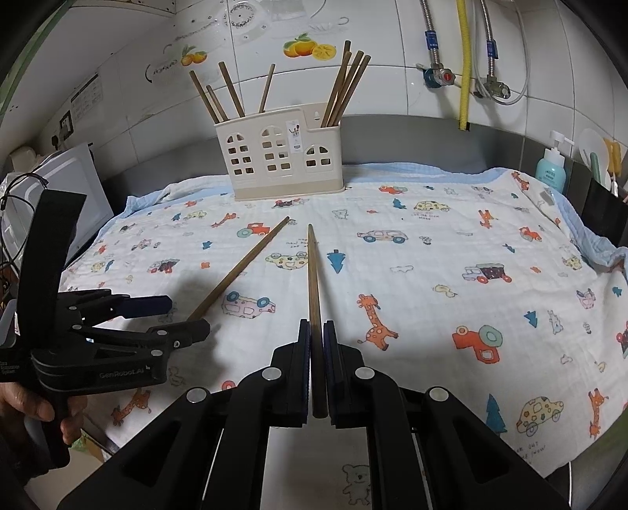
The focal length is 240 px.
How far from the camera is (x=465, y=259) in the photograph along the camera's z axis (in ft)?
0.71

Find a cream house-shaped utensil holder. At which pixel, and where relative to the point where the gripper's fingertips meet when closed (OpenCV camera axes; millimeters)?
[280, 153], offset (-51, -209, 207)

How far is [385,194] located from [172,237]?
0.34 metres

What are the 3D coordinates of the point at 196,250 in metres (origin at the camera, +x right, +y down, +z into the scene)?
(-0.155, -0.022, 0.292)

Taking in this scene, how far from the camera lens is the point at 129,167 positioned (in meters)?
0.48

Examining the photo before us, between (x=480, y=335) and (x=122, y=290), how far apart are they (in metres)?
0.40

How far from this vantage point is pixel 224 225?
1.092ft

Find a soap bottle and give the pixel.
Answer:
(551, 164)

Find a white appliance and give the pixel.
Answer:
(70, 188)

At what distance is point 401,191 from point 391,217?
95 millimetres

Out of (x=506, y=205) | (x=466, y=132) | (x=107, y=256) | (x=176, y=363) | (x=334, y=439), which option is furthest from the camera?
(x=466, y=132)

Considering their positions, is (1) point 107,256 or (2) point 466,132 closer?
(1) point 107,256

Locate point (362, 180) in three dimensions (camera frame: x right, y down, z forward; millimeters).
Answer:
(86, -153, 403)

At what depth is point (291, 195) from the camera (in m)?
0.38

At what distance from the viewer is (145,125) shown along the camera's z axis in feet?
1.35

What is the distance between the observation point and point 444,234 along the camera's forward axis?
254 millimetres

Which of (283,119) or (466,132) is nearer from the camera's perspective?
(283,119)

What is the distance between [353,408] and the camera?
2.61 inches

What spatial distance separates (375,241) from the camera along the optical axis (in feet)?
0.84

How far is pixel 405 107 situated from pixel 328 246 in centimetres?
36.3
